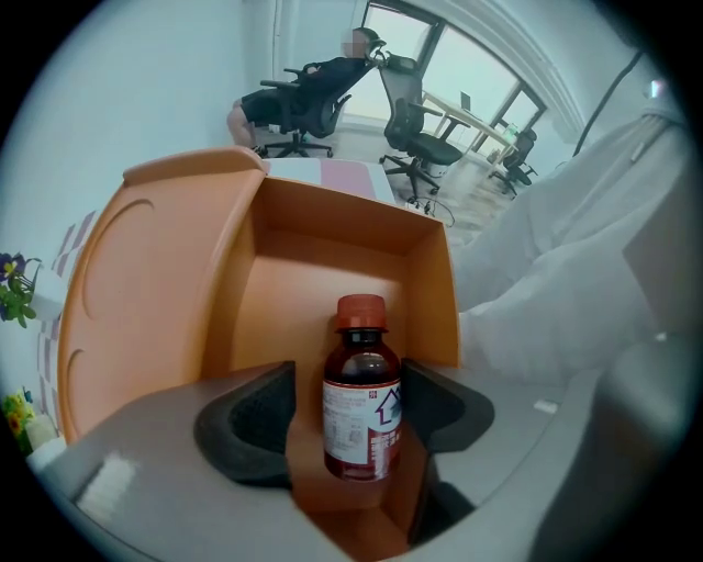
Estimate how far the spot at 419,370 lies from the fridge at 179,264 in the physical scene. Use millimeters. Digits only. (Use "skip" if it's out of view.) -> skip
Please give distance of the spot at 395,139 from the orange box at 328,263. Use millimeters. Digits only. (Use "skip" if it's out of view.) -> 1442
